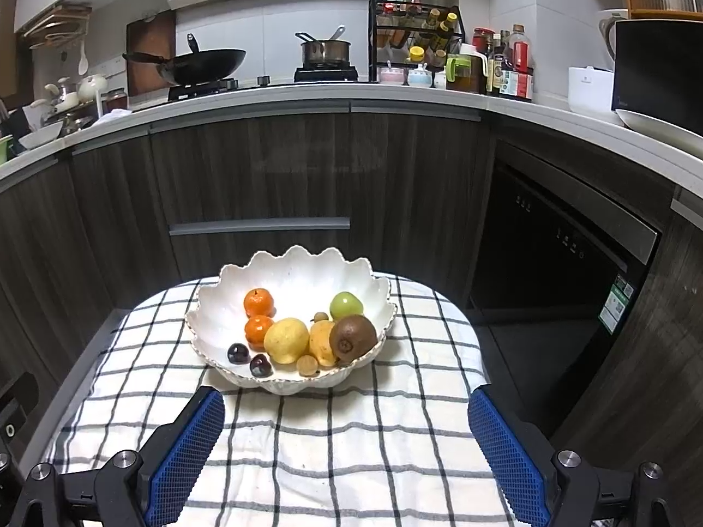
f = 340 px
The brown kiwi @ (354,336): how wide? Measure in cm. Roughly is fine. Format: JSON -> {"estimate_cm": 5}
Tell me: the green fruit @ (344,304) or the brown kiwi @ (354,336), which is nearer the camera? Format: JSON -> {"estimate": "brown kiwi"}
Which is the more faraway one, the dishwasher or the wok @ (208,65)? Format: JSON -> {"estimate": "wok"}
